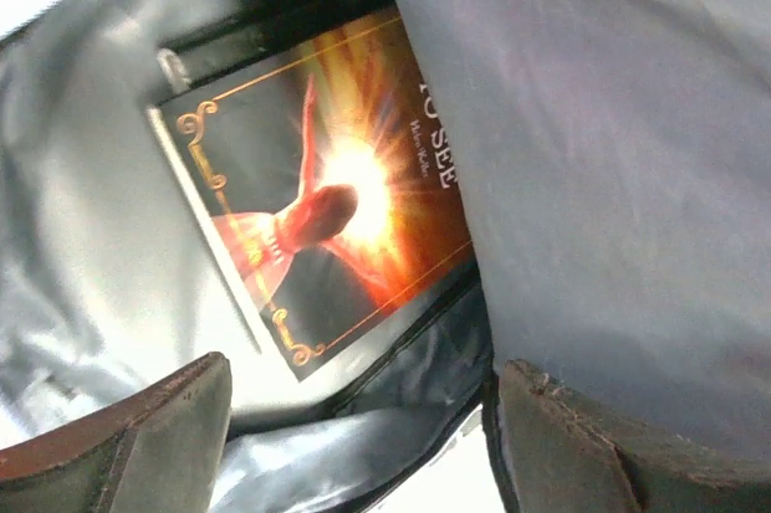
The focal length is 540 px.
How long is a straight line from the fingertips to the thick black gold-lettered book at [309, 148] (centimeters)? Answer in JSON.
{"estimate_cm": 13.5}
